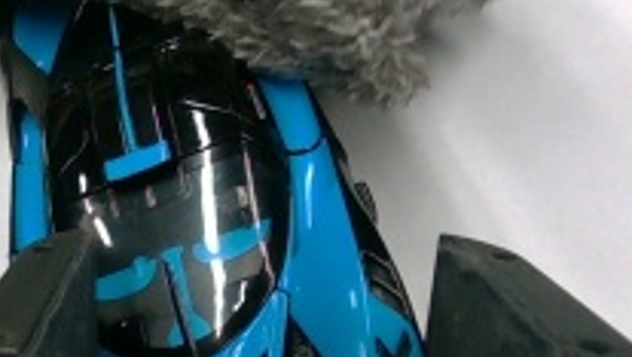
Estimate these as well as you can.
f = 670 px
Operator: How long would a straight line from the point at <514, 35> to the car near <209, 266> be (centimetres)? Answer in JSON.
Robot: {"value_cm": 14.3}
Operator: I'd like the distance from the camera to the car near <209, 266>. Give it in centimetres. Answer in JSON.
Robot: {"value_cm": 9.0}
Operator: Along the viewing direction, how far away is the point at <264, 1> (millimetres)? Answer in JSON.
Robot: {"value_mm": 120}
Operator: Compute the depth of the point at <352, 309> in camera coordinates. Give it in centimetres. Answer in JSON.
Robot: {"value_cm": 8.8}
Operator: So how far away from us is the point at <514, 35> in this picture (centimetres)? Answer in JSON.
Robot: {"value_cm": 20.4}
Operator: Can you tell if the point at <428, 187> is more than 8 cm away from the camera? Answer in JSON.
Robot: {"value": true}
